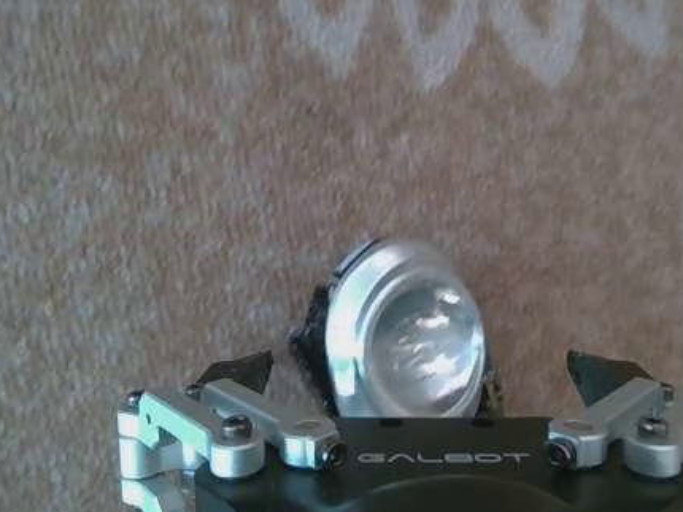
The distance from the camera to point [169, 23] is 215mm.
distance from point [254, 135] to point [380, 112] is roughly 47mm
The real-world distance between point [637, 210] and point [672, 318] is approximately 49mm.
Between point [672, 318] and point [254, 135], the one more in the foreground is point [254, 135].
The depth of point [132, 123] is 215mm.
